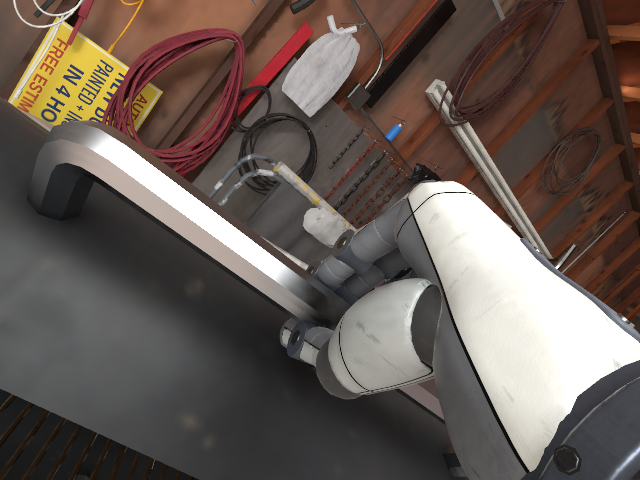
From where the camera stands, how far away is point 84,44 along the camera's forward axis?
155.2cm

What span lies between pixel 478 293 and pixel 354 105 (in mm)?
2179

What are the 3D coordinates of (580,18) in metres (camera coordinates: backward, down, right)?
(-2.569, -1.568, 1.844)

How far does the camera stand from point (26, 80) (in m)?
1.442

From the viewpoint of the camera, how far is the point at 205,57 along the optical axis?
1828 millimetres

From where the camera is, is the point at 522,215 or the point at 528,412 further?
the point at 522,215

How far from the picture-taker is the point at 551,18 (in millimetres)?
2185

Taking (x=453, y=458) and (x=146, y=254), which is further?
(x=453, y=458)

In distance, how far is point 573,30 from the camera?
8.521 ft

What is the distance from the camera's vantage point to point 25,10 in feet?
4.936

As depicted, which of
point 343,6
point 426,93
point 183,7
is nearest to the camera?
point 183,7

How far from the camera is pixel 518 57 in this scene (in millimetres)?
2534

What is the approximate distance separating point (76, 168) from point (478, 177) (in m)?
3.182

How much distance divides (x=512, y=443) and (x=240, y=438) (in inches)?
5.85

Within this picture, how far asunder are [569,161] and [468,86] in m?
1.600

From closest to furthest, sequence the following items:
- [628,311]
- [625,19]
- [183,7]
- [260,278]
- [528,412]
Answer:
[528,412] < [260,278] < [183,7] < [625,19] < [628,311]

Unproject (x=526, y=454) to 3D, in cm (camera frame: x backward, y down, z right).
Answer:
(-6.2, 3.7, 3.5)

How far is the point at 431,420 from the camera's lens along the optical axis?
28.5cm

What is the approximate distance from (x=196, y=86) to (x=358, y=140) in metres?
0.975

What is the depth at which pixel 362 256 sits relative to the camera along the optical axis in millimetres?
162

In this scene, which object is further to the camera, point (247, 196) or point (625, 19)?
point (625, 19)

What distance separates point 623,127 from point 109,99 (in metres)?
3.964

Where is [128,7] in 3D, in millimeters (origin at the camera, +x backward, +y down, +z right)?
(-1622, -1039, -856)
